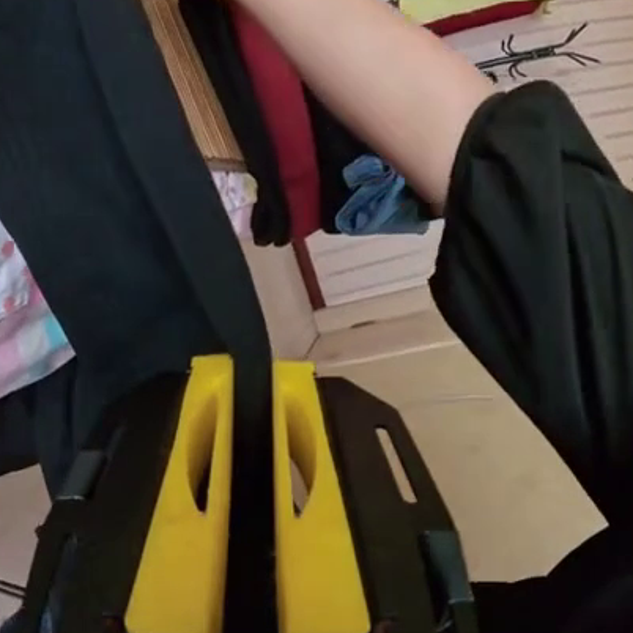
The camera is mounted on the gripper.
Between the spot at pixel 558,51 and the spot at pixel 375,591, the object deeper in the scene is the spot at pixel 558,51.
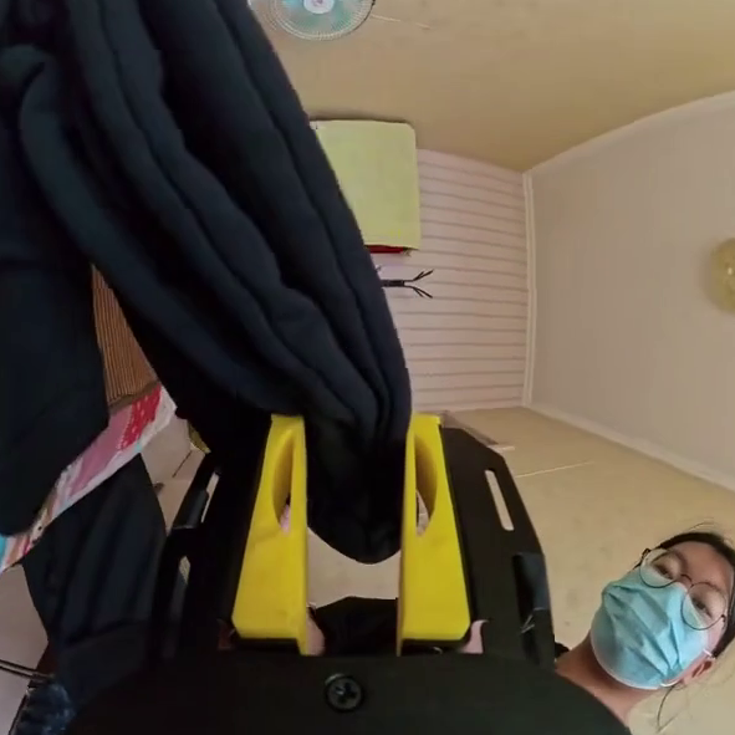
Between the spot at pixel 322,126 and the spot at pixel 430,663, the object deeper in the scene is the spot at pixel 322,126.
